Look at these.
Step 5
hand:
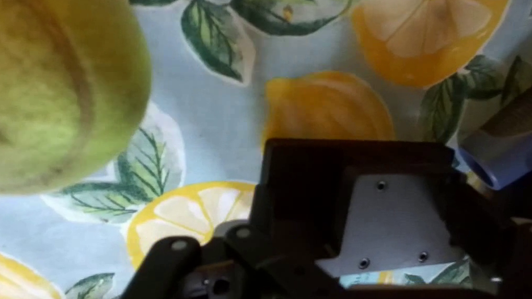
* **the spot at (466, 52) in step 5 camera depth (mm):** 179
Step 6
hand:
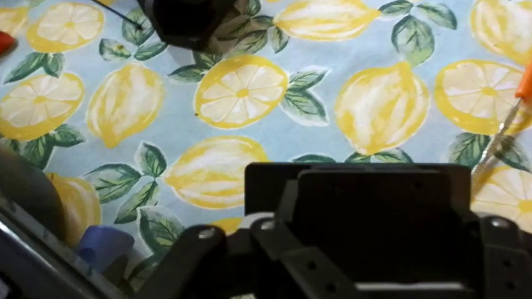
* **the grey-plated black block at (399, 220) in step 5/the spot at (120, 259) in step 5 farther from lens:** spot at (120, 259) in step 5
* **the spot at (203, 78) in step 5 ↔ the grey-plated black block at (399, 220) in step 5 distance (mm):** 97
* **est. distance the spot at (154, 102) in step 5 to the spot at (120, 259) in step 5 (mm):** 81
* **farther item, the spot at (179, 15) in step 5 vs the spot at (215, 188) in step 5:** spot at (215, 188) in step 5
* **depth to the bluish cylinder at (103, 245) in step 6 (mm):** 249
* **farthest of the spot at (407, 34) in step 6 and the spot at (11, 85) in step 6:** spot at (11, 85) in step 6
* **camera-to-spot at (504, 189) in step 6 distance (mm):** 248
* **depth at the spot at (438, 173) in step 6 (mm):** 138
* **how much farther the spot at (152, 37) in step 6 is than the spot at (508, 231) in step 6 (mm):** 277
